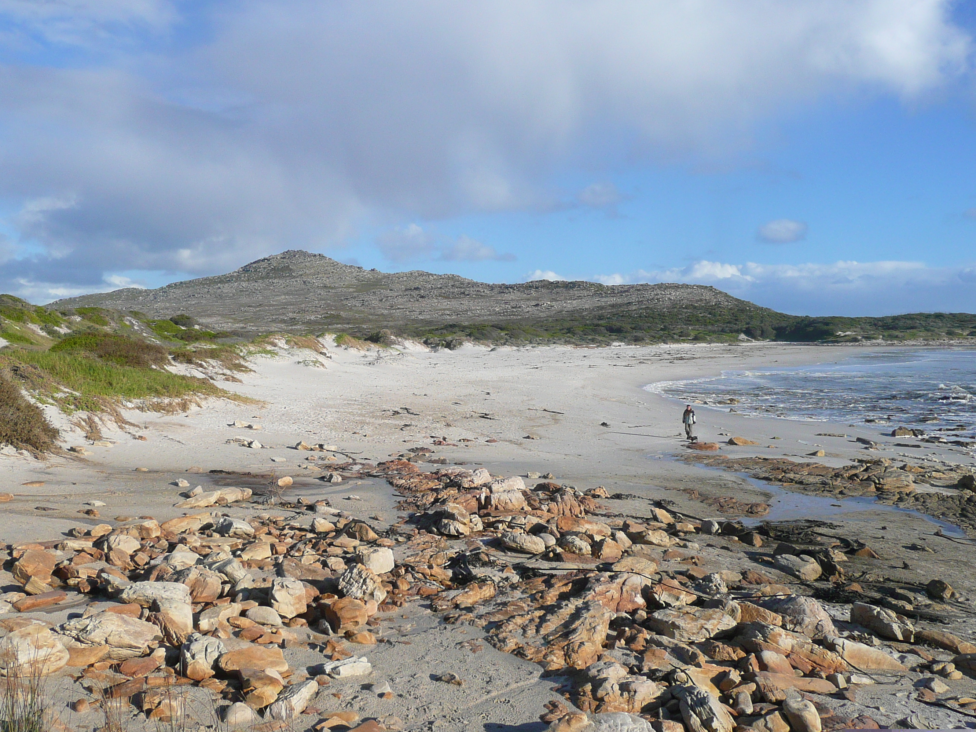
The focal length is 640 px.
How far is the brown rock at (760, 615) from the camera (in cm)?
540.2
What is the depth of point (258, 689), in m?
4.086
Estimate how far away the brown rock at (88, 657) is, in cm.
419.1
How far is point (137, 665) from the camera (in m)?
4.207
